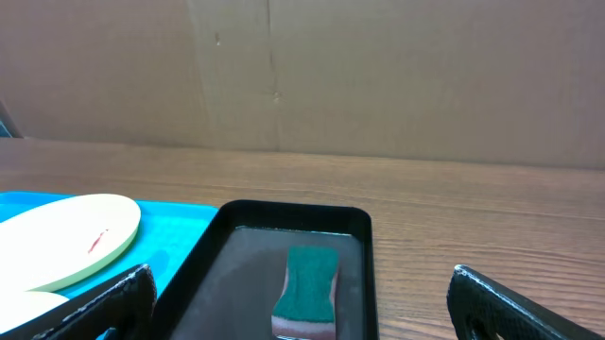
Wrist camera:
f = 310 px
Which lateral side of the fingertips, as seen in the photo, is the tray seen at (215,305) on?

left

Is the sponge at a distance of at most 9.9cm from the gripper's fingertips, in a straight line? Return a boolean.

false

